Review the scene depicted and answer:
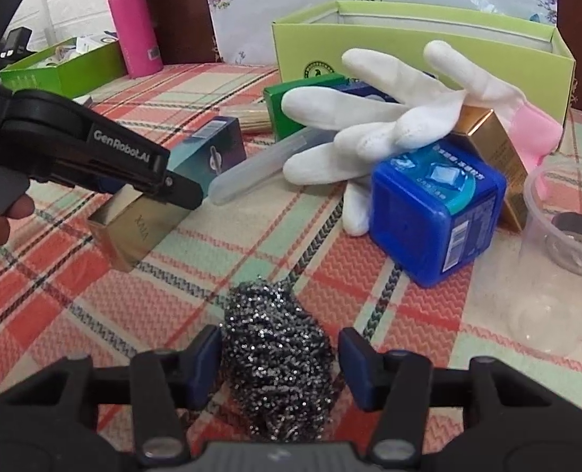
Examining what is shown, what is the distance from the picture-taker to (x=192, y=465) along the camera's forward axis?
0.169 ft

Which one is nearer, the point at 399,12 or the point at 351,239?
the point at 351,239

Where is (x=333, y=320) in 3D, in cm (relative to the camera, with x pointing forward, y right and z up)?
(19.2, 2.1, -4.2)

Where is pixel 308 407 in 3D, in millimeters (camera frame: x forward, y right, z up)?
(117, 6, -55)

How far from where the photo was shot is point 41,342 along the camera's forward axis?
0.626 feet

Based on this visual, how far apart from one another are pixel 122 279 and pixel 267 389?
14.8 cm

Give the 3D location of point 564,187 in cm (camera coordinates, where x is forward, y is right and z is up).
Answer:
(15.2, 12.9, 2.3)

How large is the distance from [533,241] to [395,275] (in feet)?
0.287

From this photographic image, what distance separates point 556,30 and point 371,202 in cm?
33.1

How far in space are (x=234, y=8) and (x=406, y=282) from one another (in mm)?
492

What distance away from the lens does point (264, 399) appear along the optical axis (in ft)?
0.382

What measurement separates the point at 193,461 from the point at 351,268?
0.170 metres

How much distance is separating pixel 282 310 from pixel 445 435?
0.287 feet

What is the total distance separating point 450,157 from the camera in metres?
0.196

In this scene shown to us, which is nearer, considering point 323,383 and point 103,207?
point 323,383

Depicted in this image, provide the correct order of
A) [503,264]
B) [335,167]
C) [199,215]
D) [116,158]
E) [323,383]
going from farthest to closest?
1. [199,215]
2. [335,167]
3. [503,264]
4. [116,158]
5. [323,383]

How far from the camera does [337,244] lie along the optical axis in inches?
9.14

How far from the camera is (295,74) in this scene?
0.369 m

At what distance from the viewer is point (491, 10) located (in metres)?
0.356

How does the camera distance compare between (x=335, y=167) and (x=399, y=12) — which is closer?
(x=335, y=167)

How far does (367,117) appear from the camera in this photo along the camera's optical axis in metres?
0.233

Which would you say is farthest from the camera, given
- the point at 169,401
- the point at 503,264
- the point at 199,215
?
the point at 199,215

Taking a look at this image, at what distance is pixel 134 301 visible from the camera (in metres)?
0.212
